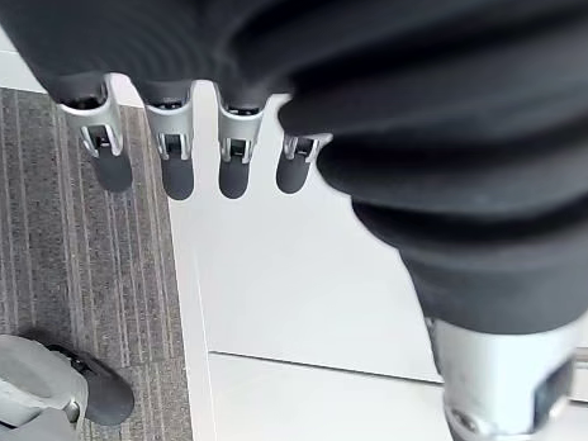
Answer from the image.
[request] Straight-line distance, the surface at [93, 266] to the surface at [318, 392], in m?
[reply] around 0.399 meters
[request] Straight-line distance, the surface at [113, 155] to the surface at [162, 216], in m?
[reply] around 0.530 meters
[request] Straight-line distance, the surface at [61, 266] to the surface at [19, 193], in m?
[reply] around 0.118 meters
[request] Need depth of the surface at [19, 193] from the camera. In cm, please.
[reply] around 52.5 centimeters
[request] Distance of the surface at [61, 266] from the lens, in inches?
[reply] around 21.4 inches
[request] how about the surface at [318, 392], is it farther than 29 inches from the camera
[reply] no
